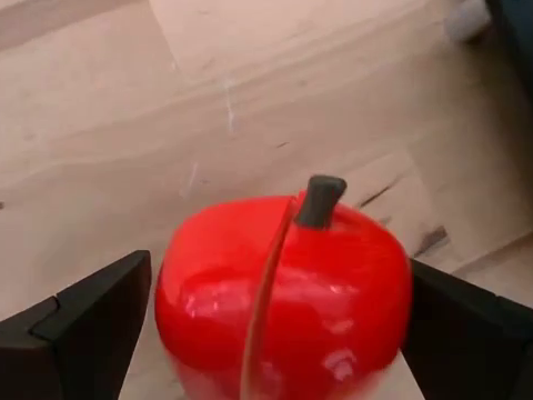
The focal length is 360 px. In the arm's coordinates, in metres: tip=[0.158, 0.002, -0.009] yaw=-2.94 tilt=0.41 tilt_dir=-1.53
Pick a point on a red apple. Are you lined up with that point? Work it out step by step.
Red apple: at (283, 299)
Spot straight below the gripper: (268, 263)
Offset right in the picture ≈ -0.004 m
Offset up in the picture ≈ -0.002 m
Picture right, in the arm's axes = (cos(yaw), sin(yaw)) = (cos(-2.94), sin(-2.94)) = (-0.980, -0.200)
Picture up, in the arm's axes = (-sin(yaw), cos(yaw)) = (0.200, -0.980)
Move = offset right × picture right + offset up × picture up = -0.004 × (-0.980, -0.200) + (-0.002) × (0.200, -0.980) = (0.004, 0.003) m
Target = tip + move = (0.158, 0.002) + (0.004, 0.003) = (0.162, 0.005) m
Distance to move = √(0.004² + 0.003²) = 0.005 m
Lined up (within 0.02 m)? 0.005 < 0.02, so yes
